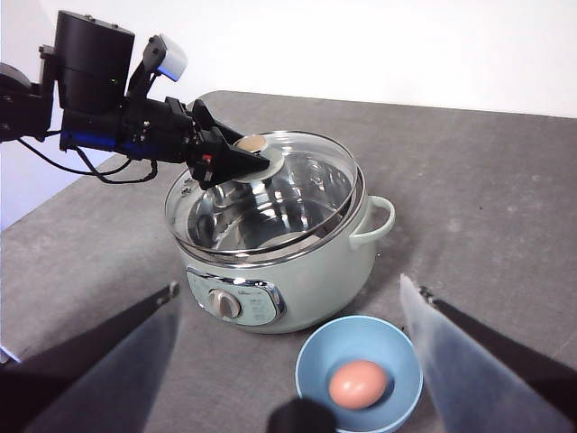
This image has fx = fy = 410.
Q: Which way, left or right, should a helper shove the lid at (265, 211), as seen by the camera, so the gap between it and the gripper shrinks?
A: right
Q: In a Cartesian frame with y pointing up over the image, would subtracting the y of the egg at (357, 383) from the y of the lid give a positive or negative number?
A: positive
Q: Which is horizontally closer to the image's right edge, the egg at (357, 383) or the lid?
A: the egg
Q: If a vertical line through the gripper splits the frame and I delete the piece holding the egg at (357, 383), is it the left or right piece that gets deleted?
A: right
